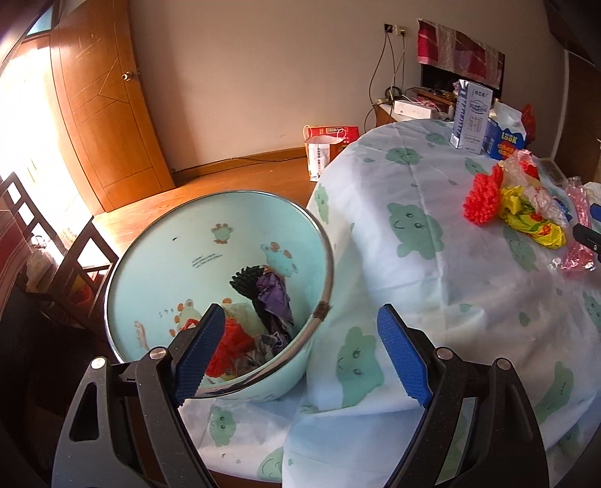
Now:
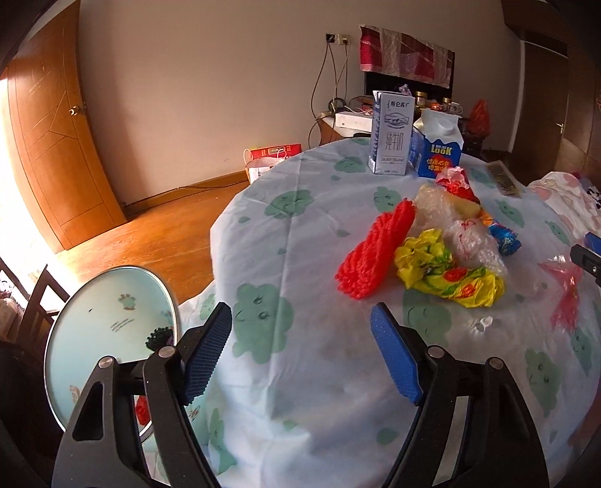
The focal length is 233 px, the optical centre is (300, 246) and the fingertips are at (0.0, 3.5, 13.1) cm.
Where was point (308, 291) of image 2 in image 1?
[446, 214]
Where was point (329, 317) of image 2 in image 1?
[466, 233]
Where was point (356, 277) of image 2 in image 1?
[480, 205]
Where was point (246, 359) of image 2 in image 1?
[415, 256]
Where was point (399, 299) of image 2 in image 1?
[501, 233]
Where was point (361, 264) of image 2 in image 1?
[485, 195]
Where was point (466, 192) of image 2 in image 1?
[533, 170]
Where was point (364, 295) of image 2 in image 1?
[484, 221]
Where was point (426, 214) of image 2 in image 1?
[511, 177]
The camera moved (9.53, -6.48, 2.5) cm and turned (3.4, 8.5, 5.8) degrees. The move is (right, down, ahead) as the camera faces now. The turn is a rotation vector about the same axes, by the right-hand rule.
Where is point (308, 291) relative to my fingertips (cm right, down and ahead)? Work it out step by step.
Same point in image 1: (446, 214)
Lens distortion: too large to triangulate
Depth: about 17.6 cm
Right of the camera = (x - centre x) * depth / focal length = (308 - 300) * 17.6 / 233 = 0.6 cm
Down from the camera = (y - centre y) * depth / focal length = (291 - 246) * 17.6 / 233 = 3.4 cm
From the fingertips = (right, down, depth) - fingertips = (0.6, 3.4, 17.6) - (0.0, 3.5, 13.1) = (0.6, -0.1, 4.5) cm
Would closing now pinch that exact spot? no
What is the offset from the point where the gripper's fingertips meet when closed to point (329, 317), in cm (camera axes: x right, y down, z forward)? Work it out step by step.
Same point in image 1: (466, 233)
Lens distortion: too large to triangulate
Depth: about 15.9 cm
Right of the camera: about 2.1 cm
Down from the camera: about 5.1 cm
From the fingertips = (right, down, depth) - fingertips = (2.1, 5.1, 15.9) - (0.0, 3.5, 13.1) = (2.1, 1.6, 2.8) cm
Would closing now pinch that exact spot? no
